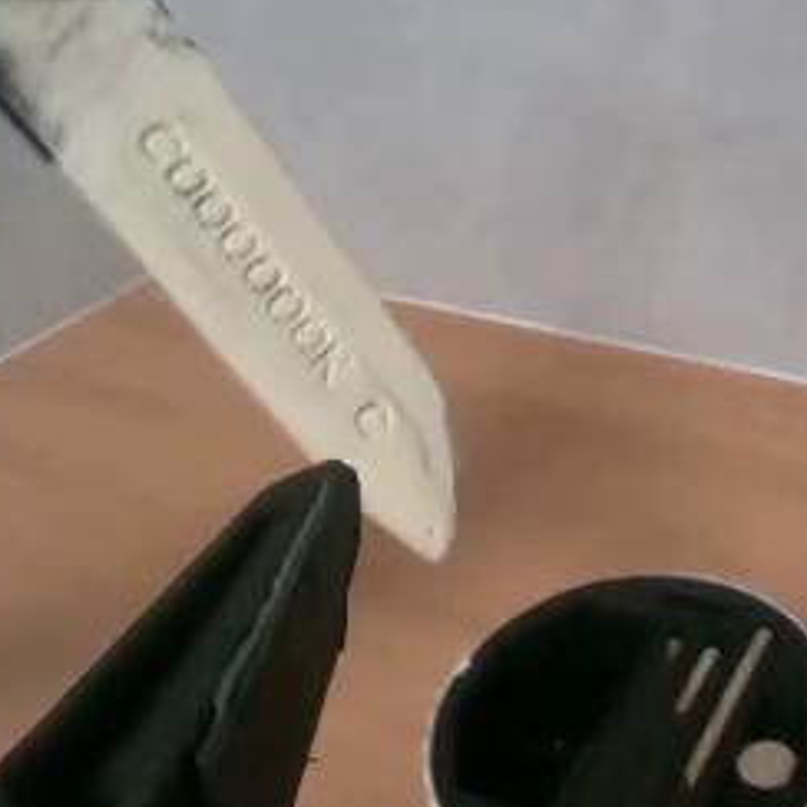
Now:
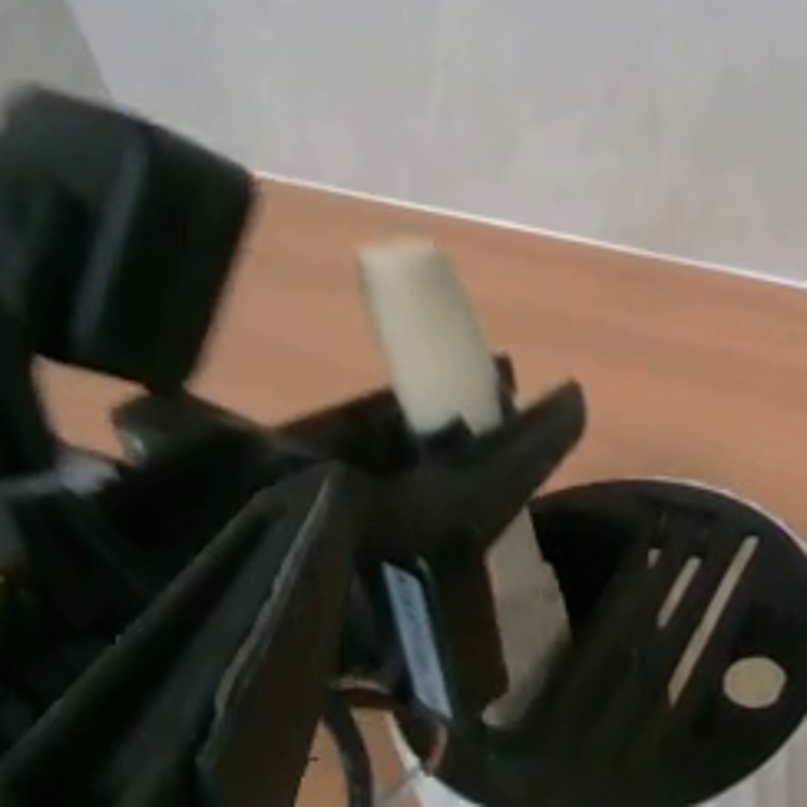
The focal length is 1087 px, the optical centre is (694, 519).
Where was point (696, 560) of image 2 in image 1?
[712, 650]
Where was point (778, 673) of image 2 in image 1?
[789, 755]
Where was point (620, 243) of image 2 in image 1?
[644, 340]
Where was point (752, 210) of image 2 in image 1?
[769, 310]
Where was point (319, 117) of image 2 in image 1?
[361, 223]
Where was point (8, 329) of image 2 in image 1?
moved
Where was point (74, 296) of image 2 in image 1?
moved
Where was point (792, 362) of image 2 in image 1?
out of view
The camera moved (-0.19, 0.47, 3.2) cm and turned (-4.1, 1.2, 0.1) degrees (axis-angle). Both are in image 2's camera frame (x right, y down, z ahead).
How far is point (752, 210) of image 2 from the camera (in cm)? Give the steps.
Match in image 1: (769, 310)
Lens distortion: small
Without the rotation = (769, 310) rotated by (4.1, -1.2, -0.1) degrees = (747, 228)
Disparity in y = 228 − 210 = 18 px
Pixels from centre = 228 − 519 = -291 px
Depth = (focal length × move down − pixels from centre × move ahead) ÷ disparity = (1087 × 0.47 − (-291) × 3.2) ÷ 18 = (510.89 − (-931.2)) ÷ 18 = 1442.09 ÷ 18 = 80.1 cm
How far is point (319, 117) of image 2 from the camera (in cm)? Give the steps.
Match in image 1: (361, 223)
Lens distortion: small
Without the rotation = (361, 223) rotated by (4.1, -1.2, -0.1) degrees = (327, 136)
Disparity in y = 136 − 117 = 19 px
Pixels from centre = 136 − 519 = -383 px
Depth = (focal length × move down − pixels from centre × move ahead) ÷ disparity = (1087 × 0.47 − (-383) × 3.2) ÷ 19 = (510.89 − (-1225.6)) ÷ 19 = 1736.49 ÷ 19 = 91.4 cm
